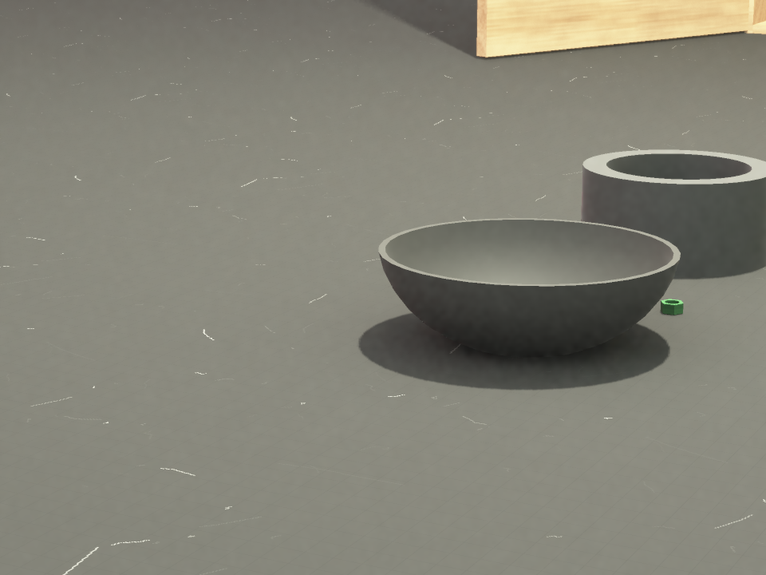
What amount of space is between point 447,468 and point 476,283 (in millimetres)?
117

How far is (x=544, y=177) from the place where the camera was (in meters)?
1.20

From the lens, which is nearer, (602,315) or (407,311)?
(602,315)

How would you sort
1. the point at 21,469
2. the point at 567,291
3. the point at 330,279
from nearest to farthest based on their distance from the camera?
the point at 21,469 < the point at 567,291 < the point at 330,279

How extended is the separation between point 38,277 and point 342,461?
31.9 cm

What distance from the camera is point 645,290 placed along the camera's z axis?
76.8 centimetres

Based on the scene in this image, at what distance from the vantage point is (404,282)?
780mm

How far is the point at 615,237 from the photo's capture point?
85.4cm

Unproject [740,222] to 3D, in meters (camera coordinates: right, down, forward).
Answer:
(0.182, -0.033, 0.933)

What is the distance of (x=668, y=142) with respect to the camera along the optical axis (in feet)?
4.36

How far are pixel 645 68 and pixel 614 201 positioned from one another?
81.8 cm

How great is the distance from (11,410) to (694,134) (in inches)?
29.99

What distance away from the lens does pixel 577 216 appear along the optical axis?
1076mm

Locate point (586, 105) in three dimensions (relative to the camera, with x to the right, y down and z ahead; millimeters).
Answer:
(166, -148, 1500)

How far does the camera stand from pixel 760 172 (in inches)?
37.54

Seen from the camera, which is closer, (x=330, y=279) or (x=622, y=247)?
(x=622, y=247)

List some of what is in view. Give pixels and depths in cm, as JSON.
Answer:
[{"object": "bowl", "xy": [528, 261], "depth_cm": 86.9}]

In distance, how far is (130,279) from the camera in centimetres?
92.7
